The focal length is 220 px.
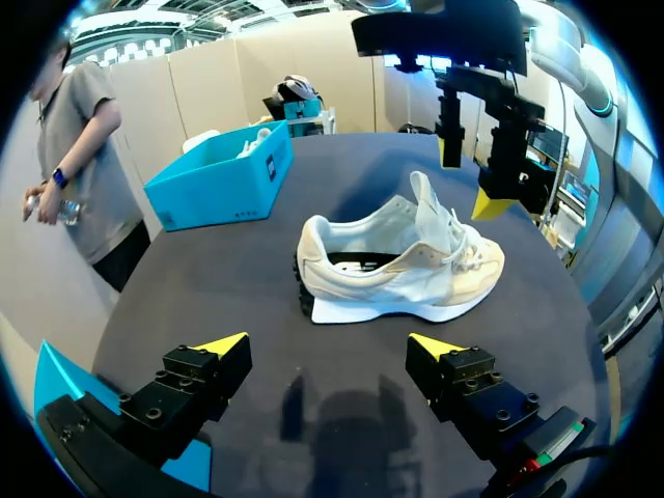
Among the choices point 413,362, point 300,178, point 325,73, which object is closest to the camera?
point 413,362

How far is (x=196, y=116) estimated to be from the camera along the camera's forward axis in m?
1.710

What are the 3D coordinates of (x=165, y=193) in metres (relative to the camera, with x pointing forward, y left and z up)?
(0.374, 0.364, 0.135)

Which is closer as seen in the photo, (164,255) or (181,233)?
(164,255)

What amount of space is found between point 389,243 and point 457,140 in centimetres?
15.0

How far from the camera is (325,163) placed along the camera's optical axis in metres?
0.625

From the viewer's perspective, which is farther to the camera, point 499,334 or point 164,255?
point 164,255

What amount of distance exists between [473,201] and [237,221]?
0.546 metres

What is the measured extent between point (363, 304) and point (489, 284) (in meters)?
0.169

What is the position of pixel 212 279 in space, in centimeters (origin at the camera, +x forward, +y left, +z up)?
(33.0, 19.7, -4.2)

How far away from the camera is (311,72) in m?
1.685

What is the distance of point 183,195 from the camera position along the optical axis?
1.258 ft

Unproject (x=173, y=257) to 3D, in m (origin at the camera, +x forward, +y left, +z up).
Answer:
(0.380, 0.329, -0.007)

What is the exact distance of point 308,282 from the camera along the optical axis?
0.751 feet

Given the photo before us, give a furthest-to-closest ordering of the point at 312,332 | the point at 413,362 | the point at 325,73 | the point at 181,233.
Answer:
the point at 325,73 → the point at 181,233 → the point at 312,332 → the point at 413,362

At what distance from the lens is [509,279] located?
27.2 cm

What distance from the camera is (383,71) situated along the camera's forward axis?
60.42 inches

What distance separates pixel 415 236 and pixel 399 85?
7.158 feet

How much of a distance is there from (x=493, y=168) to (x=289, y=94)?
1.881 meters

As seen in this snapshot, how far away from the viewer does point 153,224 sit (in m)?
1.479

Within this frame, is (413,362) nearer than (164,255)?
Yes

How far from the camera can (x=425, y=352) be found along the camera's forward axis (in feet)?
0.279

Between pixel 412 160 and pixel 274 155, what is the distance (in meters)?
0.420
